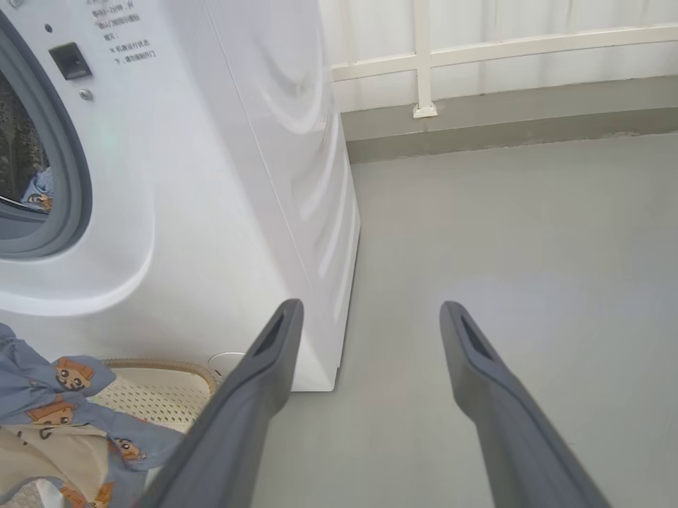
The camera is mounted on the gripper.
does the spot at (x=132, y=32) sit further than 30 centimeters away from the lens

nope

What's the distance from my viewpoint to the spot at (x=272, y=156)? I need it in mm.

It's 293 millimeters away.

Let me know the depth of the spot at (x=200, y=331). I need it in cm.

Somewhere near 38.3 centimeters.

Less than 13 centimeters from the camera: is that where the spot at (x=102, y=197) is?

nope

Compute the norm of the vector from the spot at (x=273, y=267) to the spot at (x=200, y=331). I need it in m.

Straight line: 0.149 meters.

